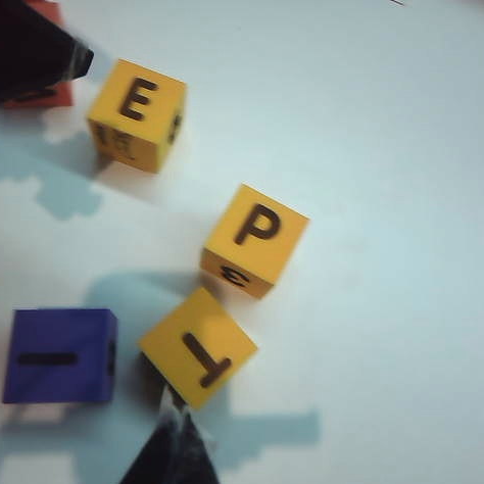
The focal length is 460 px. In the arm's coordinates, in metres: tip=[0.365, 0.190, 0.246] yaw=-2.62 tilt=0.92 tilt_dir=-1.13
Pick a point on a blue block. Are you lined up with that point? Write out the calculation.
Blue block: at (63, 349)
Going straight down, the gripper lands at: (176, 420)
Offset right in the picture ≈ -0.064 m
Offset up in the picture ≈ 0.036 m
Picture right, in the arm's axes = (cos(yaw), sin(yaw)) = (cos(-2.62), sin(-2.62)) = (-0.867, -0.498)
Picture up, in the arm's axes = (-sin(yaw), cos(yaw)) = (0.498, -0.867)
Move = offset right × picture right + offset up × picture up = -0.064 × (-0.867, -0.498) + 0.036 × (0.498, -0.867) = (0.073, 0.001) m
Goal = tip + move = (0.365, 0.190) + (0.073, 0.001) = (0.438, 0.191) m
Distance to move = √(0.073² + 0.001²) = 0.073 m
Lined up (within 0.02 m)? 0.073 ≥ 0.02, so no
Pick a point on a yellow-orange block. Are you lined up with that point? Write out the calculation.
Yellow-orange block: at (249, 247)
Going straight down, the gripper lands at: (176, 420)
Offset right in the picture ≈ 0.039 m
Offset up in the picture ≈ 0.100 m
Picture right, in the arm's axes = (cos(yaw), sin(yaw)) = (cos(-2.62), sin(-2.62)) = (-0.867, -0.498)
Picture up, in the arm's axes = (-sin(yaw), cos(yaw)) = (0.498, -0.867)
Move = offset right × picture right + offset up × picture up = 0.039 × (-0.867, -0.498) + 0.100 × (0.498, -0.867) = (0.016, -0.106) m
Goal = tip + move = (0.365, 0.190) + (0.016, -0.106) = (0.381, 0.084) m
Distance to move = √(0.016² + (-0.106)²) = 0.107 m
Lined up (within 0.02 m)? 0.107 ≥ 0.02, so no
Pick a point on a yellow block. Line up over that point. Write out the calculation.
Yellow block: at (197, 346)
Going straight down, the gripper lands at: (176, 420)
Offset right in the picture ≈ 0.009 m
Offset up in the picture ≈ 0.040 m
Picture right, in the arm's axes = (cos(yaw), sin(yaw)) = (cos(-2.62), sin(-2.62)) = (-0.867, -0.498)
Picture up, in the arm's axes = (-sin(yaw), cos(yaw)) = (0.498, -0.867)
Move = offset right × picture right + offset up × picture up = 0.009 × (-0.867, -0.498) + 0.040 × (0.498, -0.867) = (0.012, -0.039) m
Goal = tip + move = (0.365, 0.190) + (0.012, -0.039) = (0.377, 0.151) m
Distance to move = √(0.012² + (-0.039)²) = 0.041 m
Lined up to begin with (within 0.02 m)? 0.041 ≥ 0.02, so no
